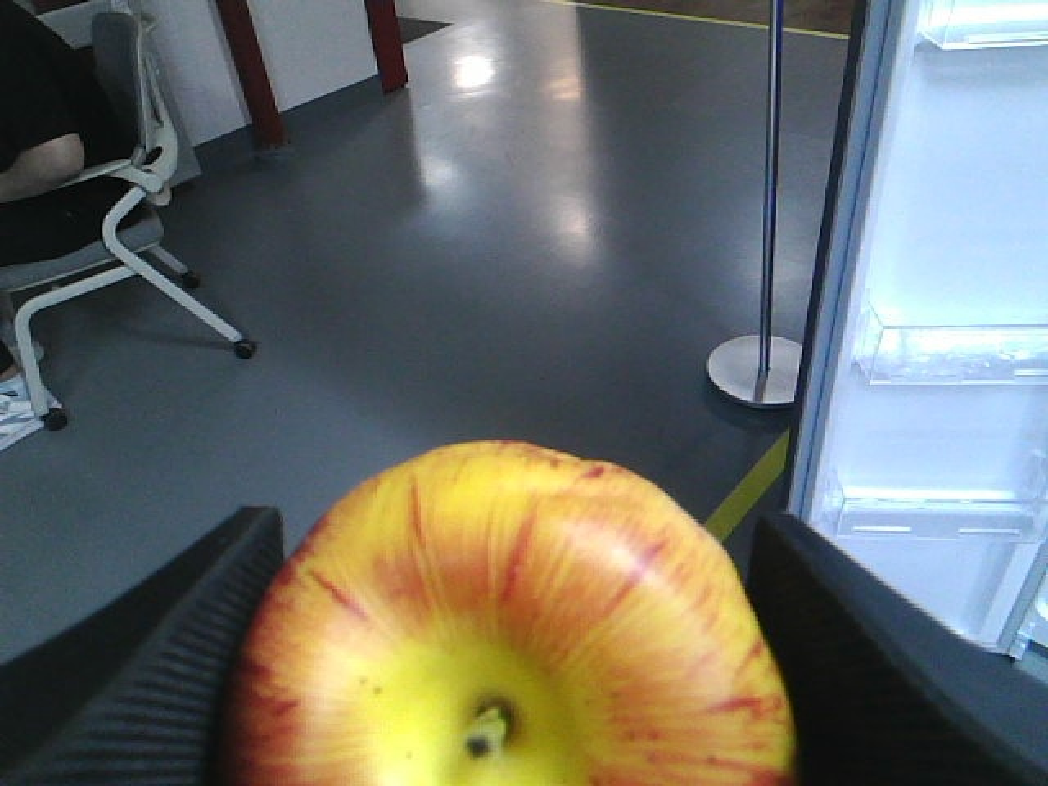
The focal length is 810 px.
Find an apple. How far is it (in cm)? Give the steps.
Position in the image: (508, 614)
Edges: (257, 614), (752, 614)
Apparent span = 752 - 257 = 495 px
Actual span ≈ 5.8 cm
Distance from the camera = focal length * actual span / apparent span = 810 * 5.8 / 495 = 9.5 cm
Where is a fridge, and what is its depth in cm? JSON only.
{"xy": [919, 462], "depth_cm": 107.4}
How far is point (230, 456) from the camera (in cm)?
197.4
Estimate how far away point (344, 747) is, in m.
0.09
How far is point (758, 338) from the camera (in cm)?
207.9
